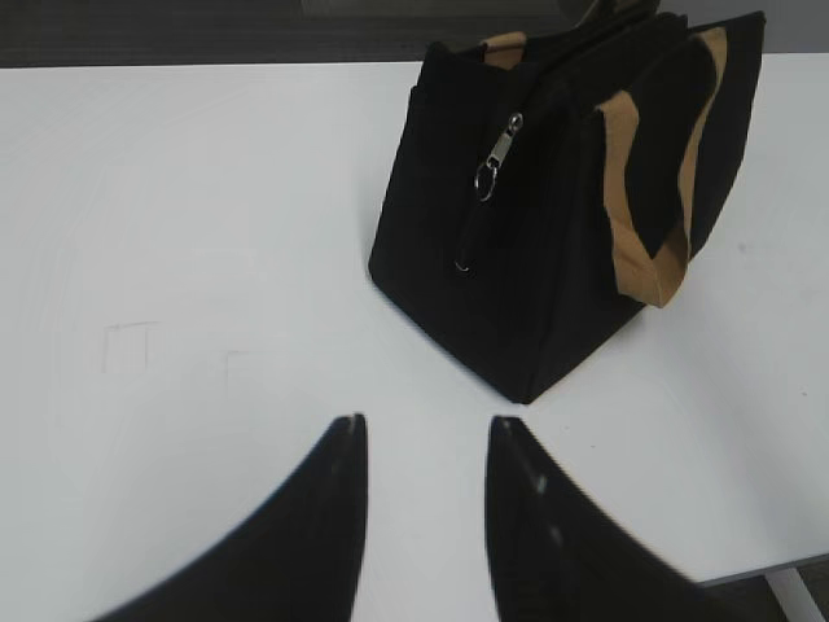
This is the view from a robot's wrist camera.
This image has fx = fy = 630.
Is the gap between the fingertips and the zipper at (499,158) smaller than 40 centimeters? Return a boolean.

True

